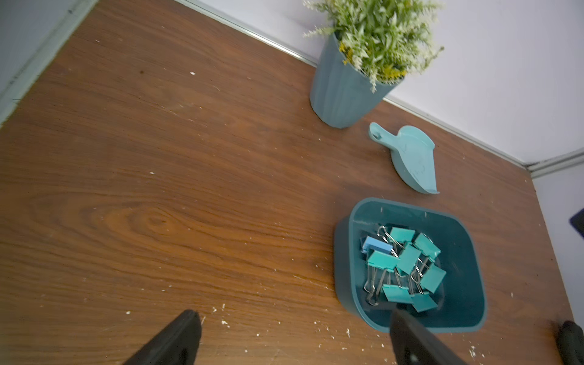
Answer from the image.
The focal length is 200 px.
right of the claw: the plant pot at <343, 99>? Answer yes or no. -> Yes
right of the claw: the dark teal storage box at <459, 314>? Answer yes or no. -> Yes
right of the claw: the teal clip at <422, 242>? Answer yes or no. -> Yes
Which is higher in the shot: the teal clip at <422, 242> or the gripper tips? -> The teal clip at <422, 242>
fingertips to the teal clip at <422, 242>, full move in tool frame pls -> 9.5 inches right, 6.2 inches down, 9.3 inches forward
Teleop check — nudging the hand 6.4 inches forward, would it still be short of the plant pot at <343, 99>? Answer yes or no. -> Yes
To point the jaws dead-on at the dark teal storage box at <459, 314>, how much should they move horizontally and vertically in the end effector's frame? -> 10.6 inches right, 8.8 inches down
